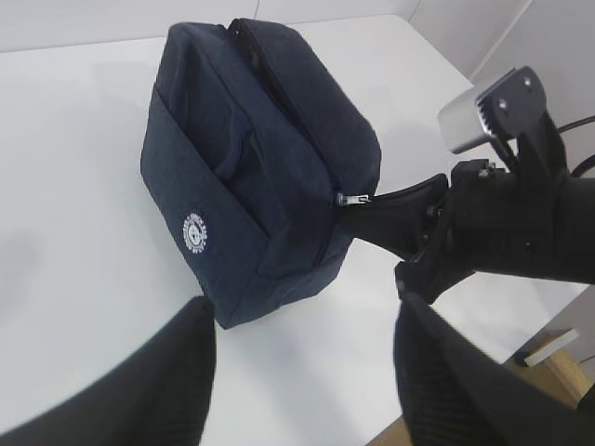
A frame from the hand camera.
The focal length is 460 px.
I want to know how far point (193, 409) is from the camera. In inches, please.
Roughly 3.8 in.
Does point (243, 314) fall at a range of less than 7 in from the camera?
No.
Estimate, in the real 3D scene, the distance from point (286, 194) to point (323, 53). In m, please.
Roughly 0.479 m.
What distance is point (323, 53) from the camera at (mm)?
Roughly 714 mm.
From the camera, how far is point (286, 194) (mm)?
Roughly 299 mm.
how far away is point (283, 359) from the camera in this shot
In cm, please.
Roughly 41.1 cm.
